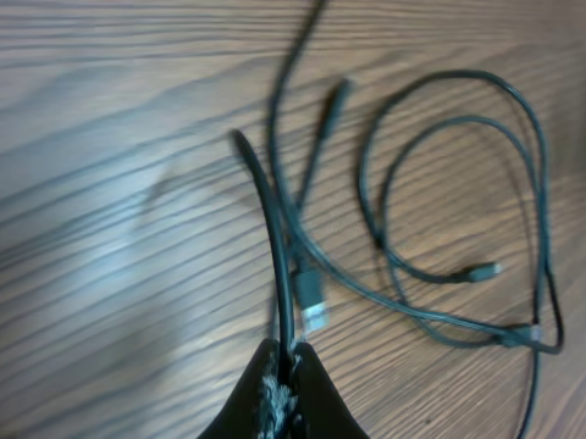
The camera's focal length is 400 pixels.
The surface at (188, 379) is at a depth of 16.5 centimeters.
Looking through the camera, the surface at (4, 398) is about 13.3 centimeters away.
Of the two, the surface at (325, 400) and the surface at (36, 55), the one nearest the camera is the surface at (325, 400).
